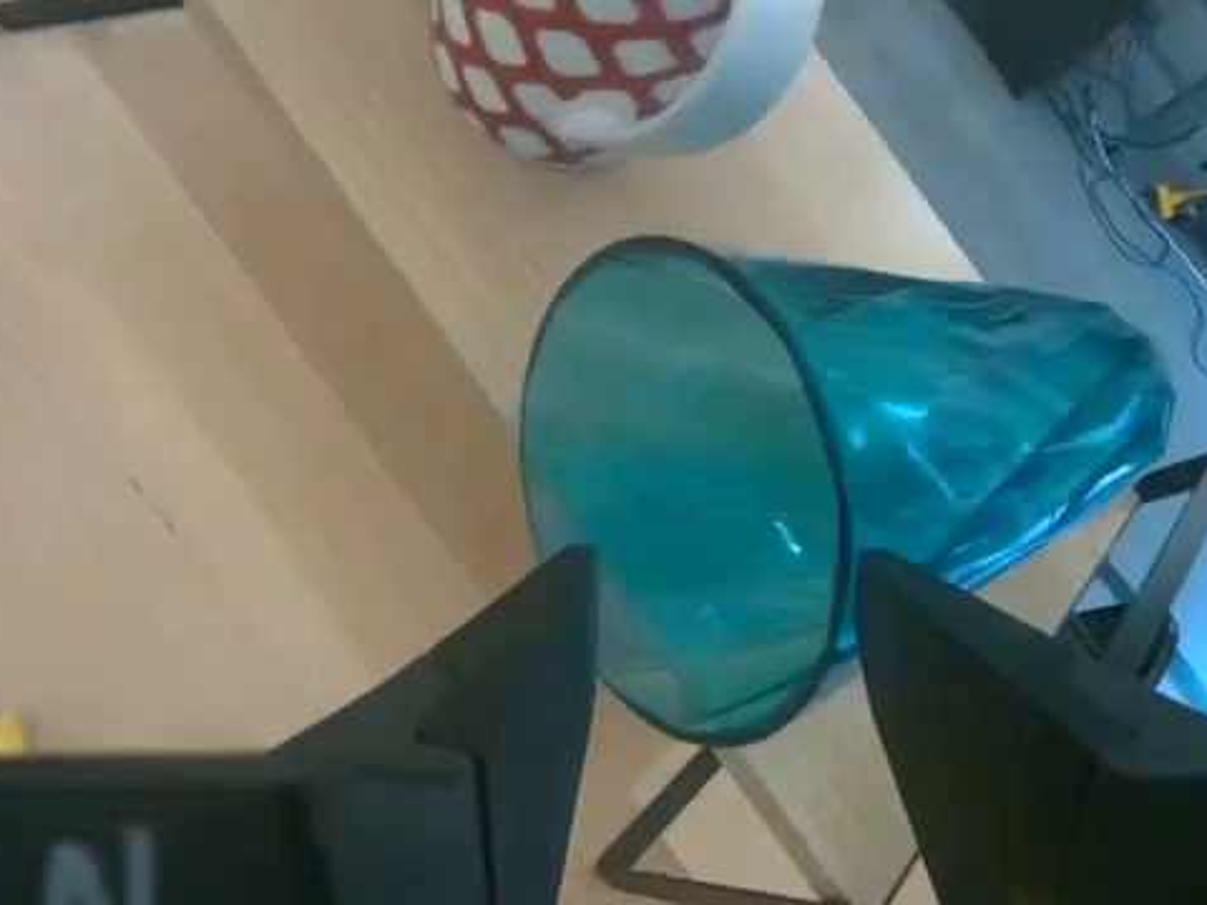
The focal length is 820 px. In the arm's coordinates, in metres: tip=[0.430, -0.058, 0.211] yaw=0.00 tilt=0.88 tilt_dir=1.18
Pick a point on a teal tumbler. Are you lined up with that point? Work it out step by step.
Teal tumbler: at (954, 390)
Where the gripper would land if lowered straight down: (427, 742)
Gap right in the image ≈ 0.038 m
Gap up in the image ≈ 0.037 m
Image right, in the arm's axes = (cos(yaw), sin(yaw)) = (cos(0.00), sin(0.00)) = (1.000, 0.000)
Image up, in the arm's axes = (-sin(yaw), cos(yaw)) = (0.000, 1.000)
Move = gap right × image right + gap up × image up = 0.038 × (1.000, 0.000) + 0.037 × (0.000, 1.000) = (0.038, 0.037) m
Goal = tip + move = (0.430, -0.058) + (0.038, 0.037) = (0.468, -0.021) m
Distance to move = √(0.038² + 0.037²) = 0.053 m
Lined up (within 0.02 m)? 0.053 ≥ 0.02, so no
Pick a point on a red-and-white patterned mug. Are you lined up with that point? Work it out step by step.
Red-and-white patterned mug: at (597, 79)
Where the gripper would land if lowered straight down: (427, 742)
Gap right in the image ≈ -0.014 m, ignoring height (the point only appears right of the landing spot because of the viewpoint)
Gap up in the image ≈ 0.126 m
Image right, in the arm's axes = (cos(yaw), sin(yaw)) = (cos(0.00), sin(0.00)) = (1.000, 0.000)
Image up, in the arm's axes = (-sin(yaw), cos(yaw)) = (0.000, 1.000)
Move = gap right × image right + gap up × image up = -0.014 × (1.000, 0.000) + 0.126 × (0.000, 1.000) = (-0.014, 0.126) m
Goal = tip + move = (0.430, -0.058) + (-0.014, 0.126) = (0.416, 0.068) m
Distance to move = √((-0.014)² + 0.126²) = 0.127 m
Lined up (within 0.02 m)? 0.127 ≥ 0.02, so no
